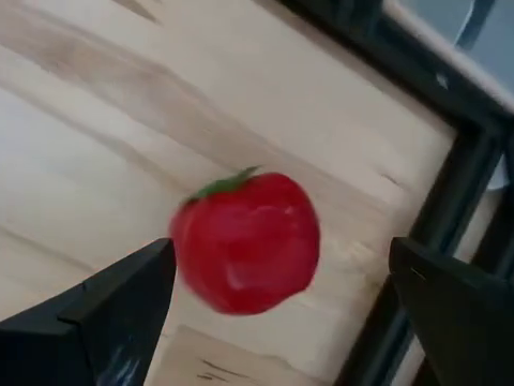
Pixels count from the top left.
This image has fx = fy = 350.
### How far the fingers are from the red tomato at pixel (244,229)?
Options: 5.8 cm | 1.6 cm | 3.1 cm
3.1 cm

